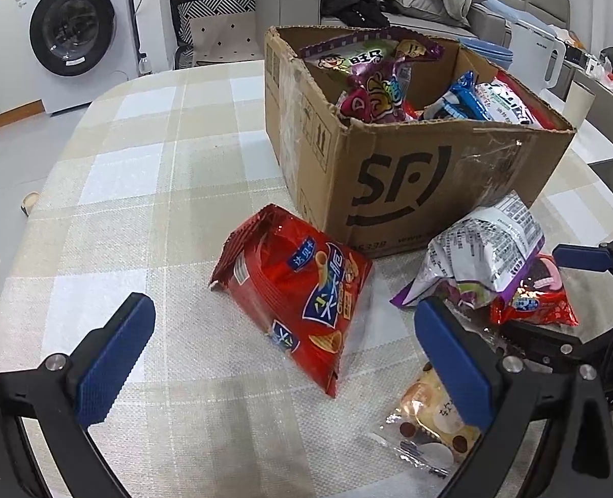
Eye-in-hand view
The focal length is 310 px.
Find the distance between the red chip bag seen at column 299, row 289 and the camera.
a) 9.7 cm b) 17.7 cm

b

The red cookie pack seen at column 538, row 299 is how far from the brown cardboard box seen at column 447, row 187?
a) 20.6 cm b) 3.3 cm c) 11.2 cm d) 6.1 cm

c

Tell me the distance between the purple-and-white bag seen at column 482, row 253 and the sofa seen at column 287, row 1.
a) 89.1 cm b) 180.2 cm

b

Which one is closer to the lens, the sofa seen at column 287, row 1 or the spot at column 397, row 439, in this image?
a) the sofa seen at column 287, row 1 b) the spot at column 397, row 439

b

